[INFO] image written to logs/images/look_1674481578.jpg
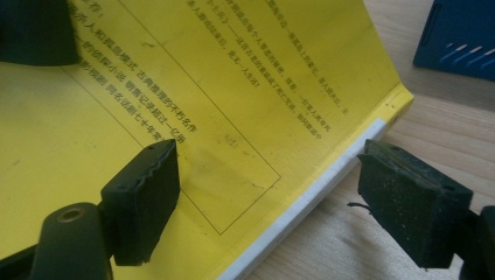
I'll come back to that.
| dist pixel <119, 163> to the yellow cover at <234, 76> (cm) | 5.2 |
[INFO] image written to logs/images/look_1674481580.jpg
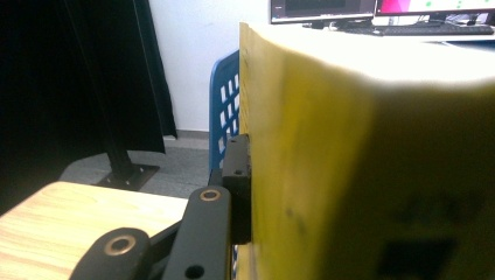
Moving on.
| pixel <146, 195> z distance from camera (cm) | 48.2 |
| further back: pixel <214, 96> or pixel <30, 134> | pixel <30, 134> |
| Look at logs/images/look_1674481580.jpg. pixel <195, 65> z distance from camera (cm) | 176.3 |
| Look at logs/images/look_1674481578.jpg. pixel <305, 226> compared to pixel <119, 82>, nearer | pixel <119, 82> |
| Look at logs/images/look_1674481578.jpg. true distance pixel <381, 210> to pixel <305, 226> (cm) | 4.7 |
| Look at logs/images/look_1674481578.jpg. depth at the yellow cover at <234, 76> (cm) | 9.2 |
